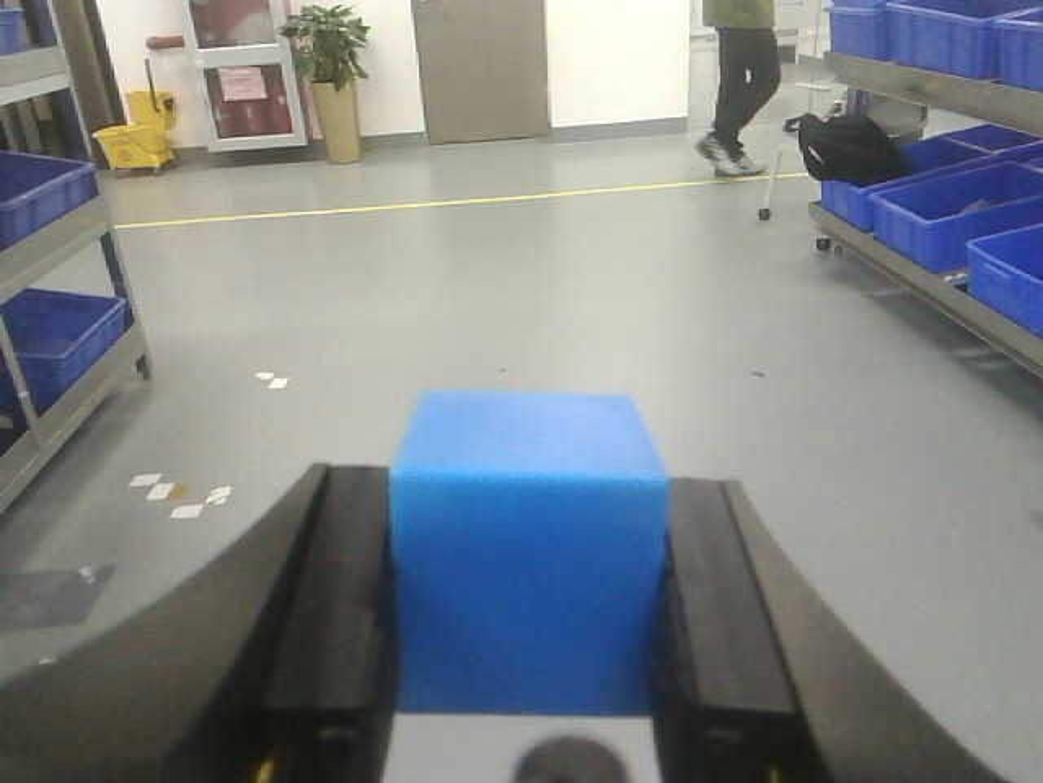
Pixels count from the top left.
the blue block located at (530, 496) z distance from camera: 10 cm.
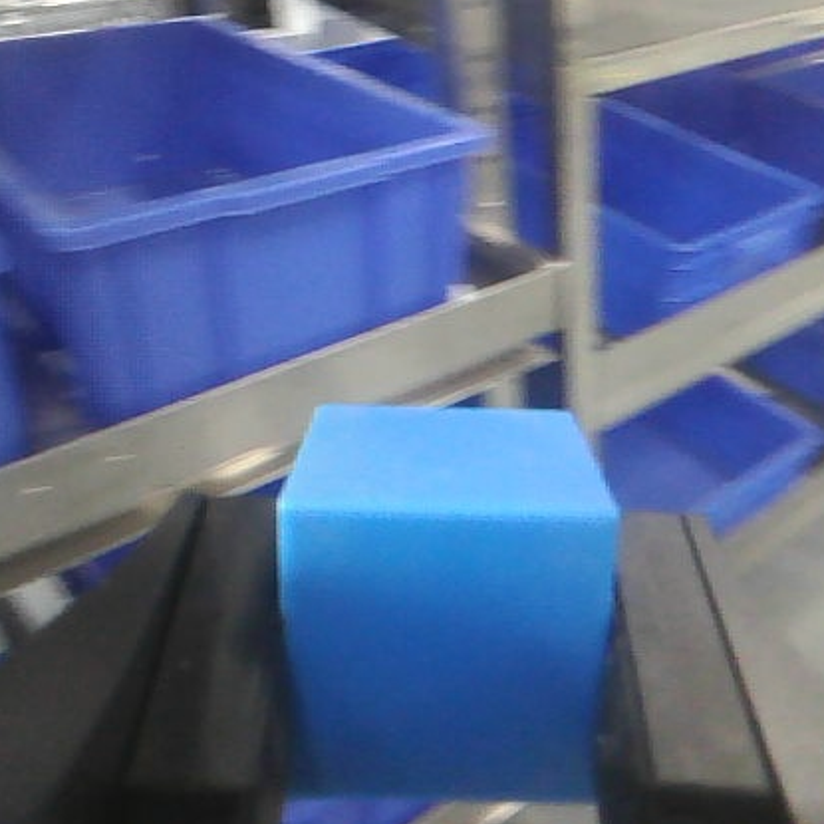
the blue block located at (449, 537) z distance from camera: 10 cm.
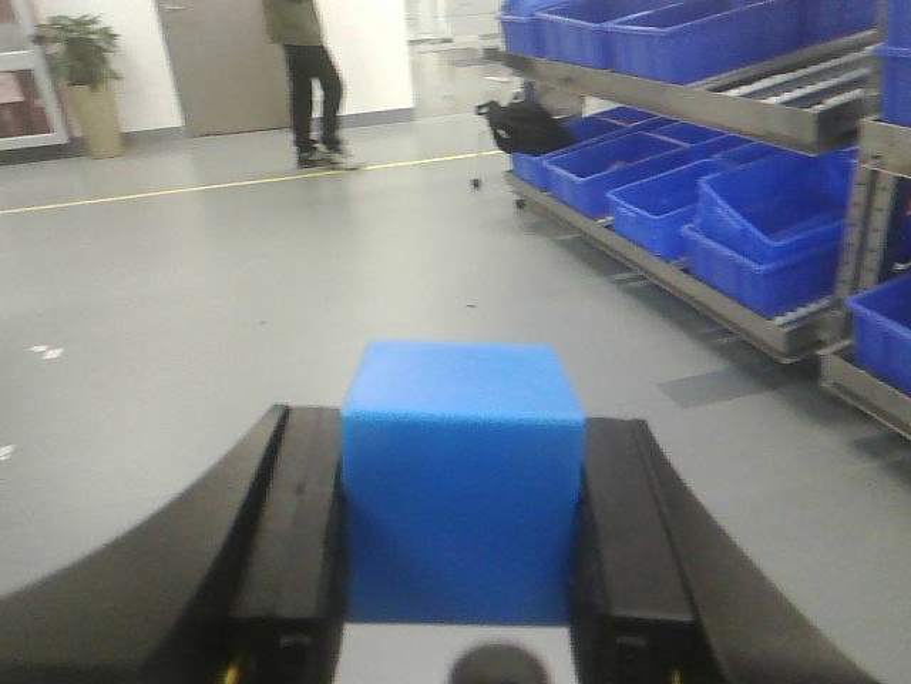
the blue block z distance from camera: 10 cm.
